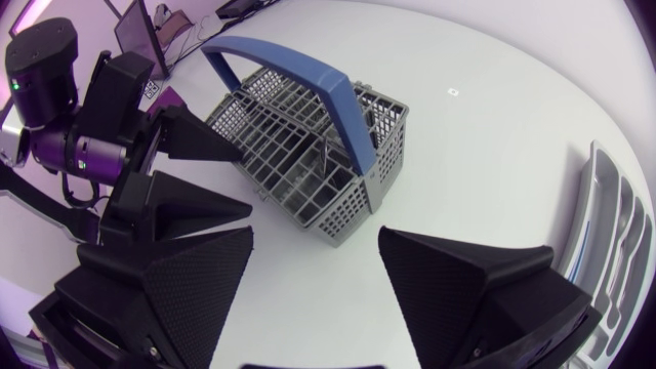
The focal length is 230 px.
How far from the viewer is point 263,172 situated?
0.729 ft

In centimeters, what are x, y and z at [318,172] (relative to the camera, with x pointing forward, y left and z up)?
(20.1, 0.0, 0.0)

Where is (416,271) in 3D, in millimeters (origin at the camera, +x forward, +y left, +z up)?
(72, -35, -35)

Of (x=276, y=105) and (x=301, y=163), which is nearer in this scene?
(x=301, y=163)

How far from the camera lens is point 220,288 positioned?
0.072 m

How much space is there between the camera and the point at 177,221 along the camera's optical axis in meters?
0.140

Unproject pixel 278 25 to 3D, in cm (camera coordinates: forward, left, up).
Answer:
(63.0, 12.8, 47.1)

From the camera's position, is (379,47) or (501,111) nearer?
(501,111)

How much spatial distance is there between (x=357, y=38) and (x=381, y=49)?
0.261ft

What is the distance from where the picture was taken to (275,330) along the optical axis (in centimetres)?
25.1

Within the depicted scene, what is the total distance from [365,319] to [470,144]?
0.909 ft

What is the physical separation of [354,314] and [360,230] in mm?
107

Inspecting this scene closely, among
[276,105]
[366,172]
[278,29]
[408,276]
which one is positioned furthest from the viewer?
[278,29]

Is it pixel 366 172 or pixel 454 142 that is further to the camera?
pixel 454 142

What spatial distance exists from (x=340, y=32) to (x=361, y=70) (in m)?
0.177

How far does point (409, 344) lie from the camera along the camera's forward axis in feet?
0.655

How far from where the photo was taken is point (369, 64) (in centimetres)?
41.8

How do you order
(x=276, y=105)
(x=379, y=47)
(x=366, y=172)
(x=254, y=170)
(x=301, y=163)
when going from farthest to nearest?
(x=379, y=47) → (x=276, y=105) → (x=254, y=170) → (x=301, y=163) → (x=366, y=172)

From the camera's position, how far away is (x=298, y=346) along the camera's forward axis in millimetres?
233

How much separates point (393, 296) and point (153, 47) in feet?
3.328

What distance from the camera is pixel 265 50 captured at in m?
0.140

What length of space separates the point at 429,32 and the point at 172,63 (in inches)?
40.31

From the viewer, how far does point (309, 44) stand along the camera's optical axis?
51.3cm
